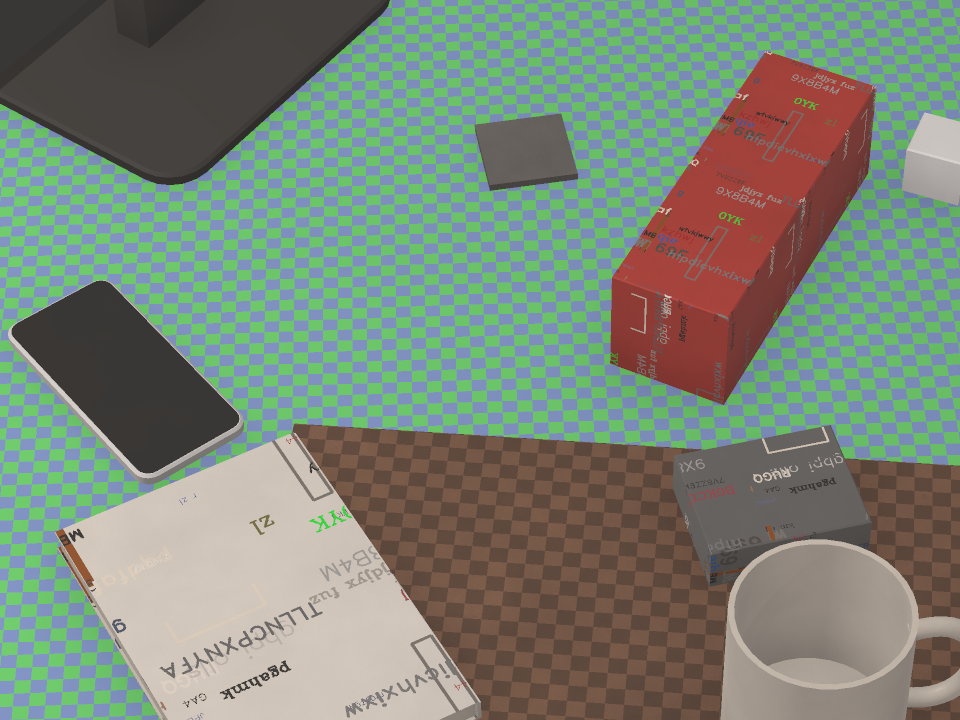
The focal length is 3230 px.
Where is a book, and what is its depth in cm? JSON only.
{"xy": [260, 600], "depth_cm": 165.2}
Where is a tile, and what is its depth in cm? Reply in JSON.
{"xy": [526, 152], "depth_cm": 188.7}
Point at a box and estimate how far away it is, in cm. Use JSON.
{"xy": [767, 498], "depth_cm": 167.4}
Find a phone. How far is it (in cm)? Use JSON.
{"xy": [126, 381], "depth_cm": 176.5}
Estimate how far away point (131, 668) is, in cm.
164.0
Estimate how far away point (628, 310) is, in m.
1.740
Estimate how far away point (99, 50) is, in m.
1.946
